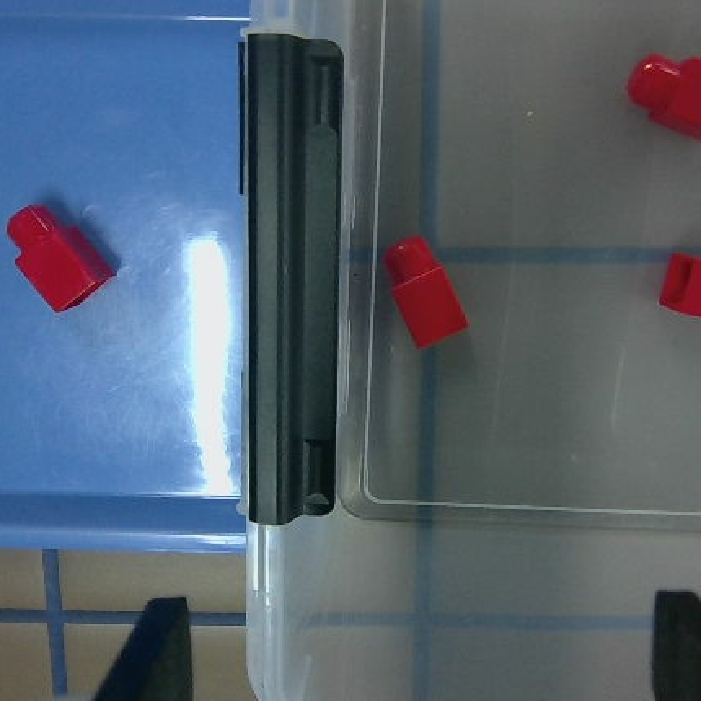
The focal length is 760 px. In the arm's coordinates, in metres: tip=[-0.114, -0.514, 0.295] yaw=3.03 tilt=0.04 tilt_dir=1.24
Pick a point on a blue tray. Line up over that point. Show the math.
Blue tray: at (7, 82)
Spot straight below the gripper: (386, 359)
Error right in the image ≈ -0.213 m
Error up in the image ≈ 0.163 m
Image right, in the arm's axes = (cos(yaw), sin(yaw)) = (cos(3.03), sin(3.03)) = (-0.994, 0.111)
Image up, in the arm's axes = (-sin(yaw), cos(yaw)) = (-0.111, -0.994)
Move = error right · image right + error up · image up = -0.213 · (-0.994, 0.111) + 0.163 · (-0.111, -0.994) = (0.194, -0.186) m
Goal = tip + move = (-0.114, -0.514) + (0.194, -0.186) = (0.080, -0.700) m
Length of the move = √(0.194² + (-0.186)²) = 0.269 m
Lined up before the move (within 0.02 m)? 0.269 ≥ 0.02, so no
